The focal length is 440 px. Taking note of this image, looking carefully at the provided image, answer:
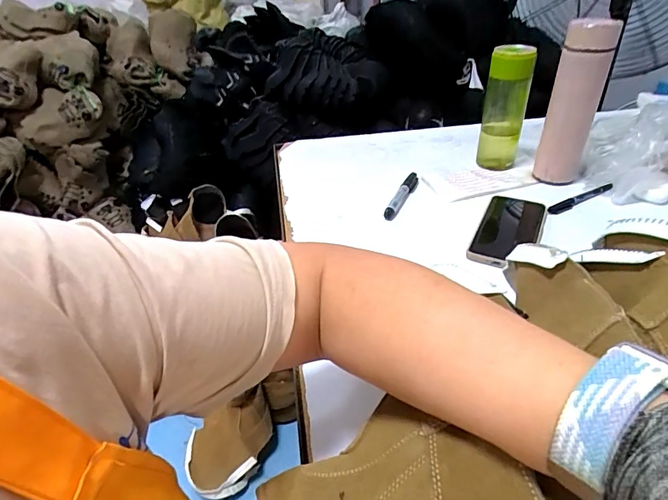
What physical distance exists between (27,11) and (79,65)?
23.1 cm

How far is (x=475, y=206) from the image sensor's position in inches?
27.82

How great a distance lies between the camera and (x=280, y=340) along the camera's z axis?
257 millimetres

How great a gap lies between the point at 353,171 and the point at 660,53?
1.02 meters

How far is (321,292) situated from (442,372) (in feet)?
0.30

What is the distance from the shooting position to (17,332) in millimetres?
174

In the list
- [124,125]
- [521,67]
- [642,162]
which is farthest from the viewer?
[124,125]

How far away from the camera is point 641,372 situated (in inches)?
6.96

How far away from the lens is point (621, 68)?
1.30m

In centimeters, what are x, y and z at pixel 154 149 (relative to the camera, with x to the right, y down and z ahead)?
(-70.2, -39.5, 170.7)

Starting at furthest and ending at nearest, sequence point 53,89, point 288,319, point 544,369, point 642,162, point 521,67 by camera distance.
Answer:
point 53,89 > point 521,67 > point 642,162 > point 288,319 > point 544,369

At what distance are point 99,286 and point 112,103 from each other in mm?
2030

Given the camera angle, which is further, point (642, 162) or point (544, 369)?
point (642, 162)

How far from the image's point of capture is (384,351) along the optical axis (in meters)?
0.24

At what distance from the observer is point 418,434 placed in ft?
0.84

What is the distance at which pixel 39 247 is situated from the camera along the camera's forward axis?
0.632 ft

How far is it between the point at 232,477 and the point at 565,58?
1074 millimetres

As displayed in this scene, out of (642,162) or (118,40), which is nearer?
(642,162)

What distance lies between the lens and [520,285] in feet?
1.18

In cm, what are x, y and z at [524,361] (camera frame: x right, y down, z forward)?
(9.0, 5.3, 20.6)

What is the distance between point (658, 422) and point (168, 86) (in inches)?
83.05

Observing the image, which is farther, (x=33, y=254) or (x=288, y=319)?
(x=288, y=319)

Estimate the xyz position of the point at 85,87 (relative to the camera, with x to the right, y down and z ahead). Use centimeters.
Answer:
(-95.5, -62.7, 167.4)
